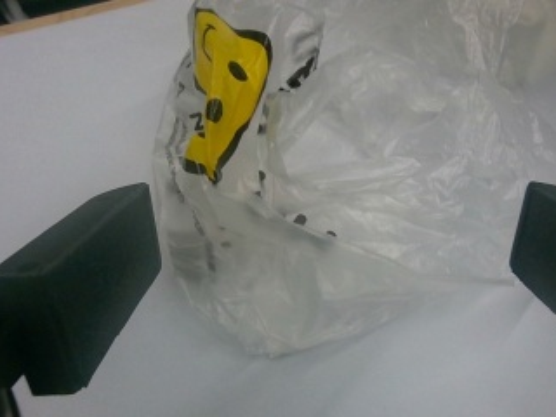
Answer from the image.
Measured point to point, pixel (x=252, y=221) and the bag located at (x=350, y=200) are 5.8 centimetres apart.
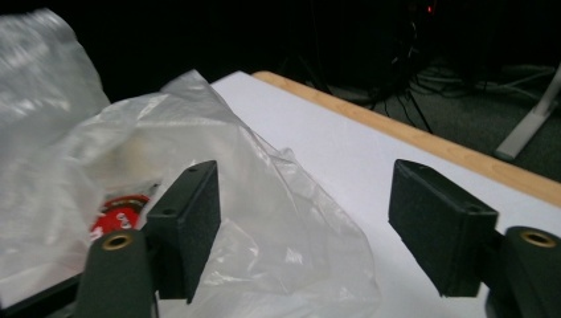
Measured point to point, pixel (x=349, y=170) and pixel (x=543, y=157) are 129.6 centimetres apart.
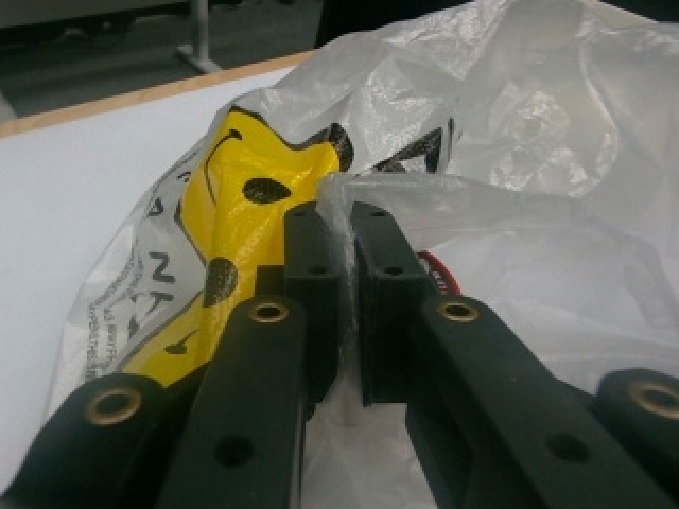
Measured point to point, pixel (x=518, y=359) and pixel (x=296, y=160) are 9.7 centimetres apart.
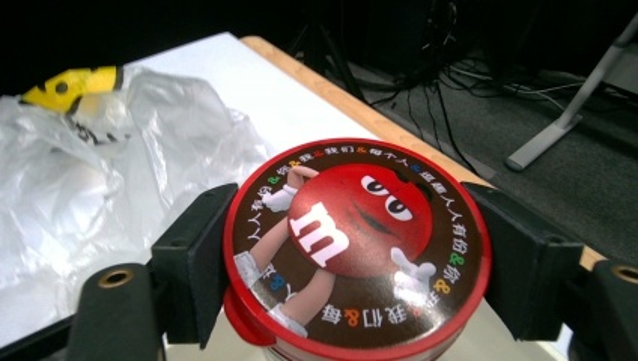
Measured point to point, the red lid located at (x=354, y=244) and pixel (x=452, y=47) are 191.3 centimetres apart.
